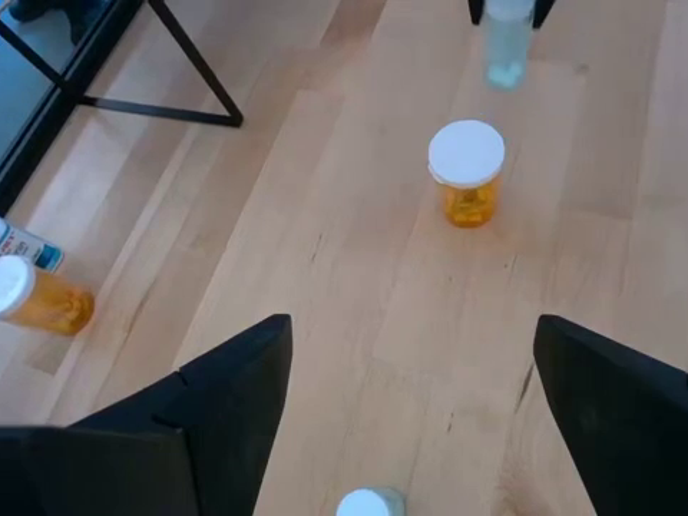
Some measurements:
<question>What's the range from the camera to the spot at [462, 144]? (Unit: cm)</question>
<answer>approx. 27.8 centimetres</answer>
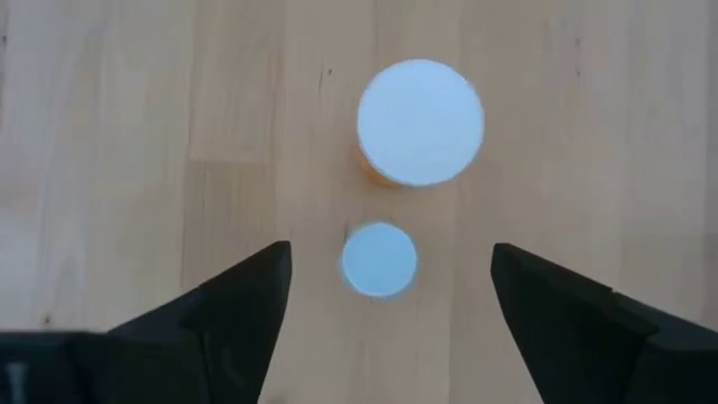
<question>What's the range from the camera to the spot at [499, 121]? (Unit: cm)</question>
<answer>approx. 19.6 centimetres</answer>
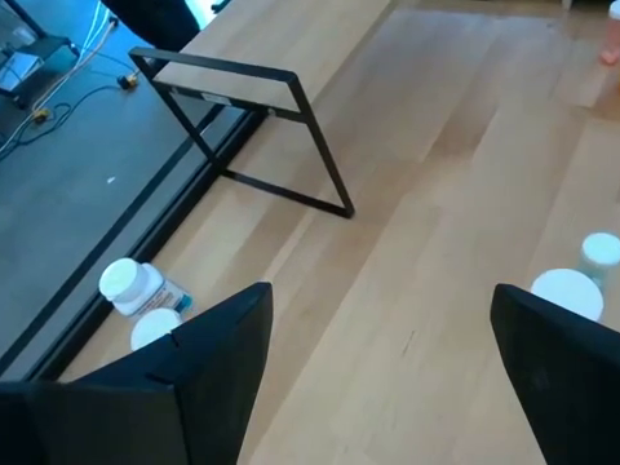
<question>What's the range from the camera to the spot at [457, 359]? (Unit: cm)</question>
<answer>approx. 33.5 centimetres</answer>
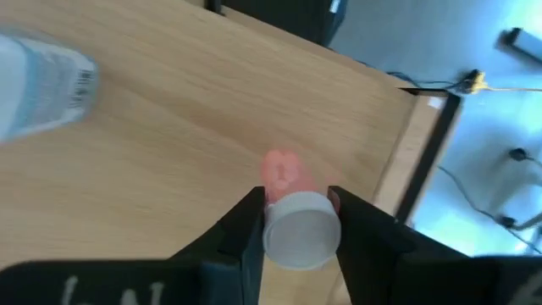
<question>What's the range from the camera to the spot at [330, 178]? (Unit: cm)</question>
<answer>approx. 17.8 centimetres</answer>
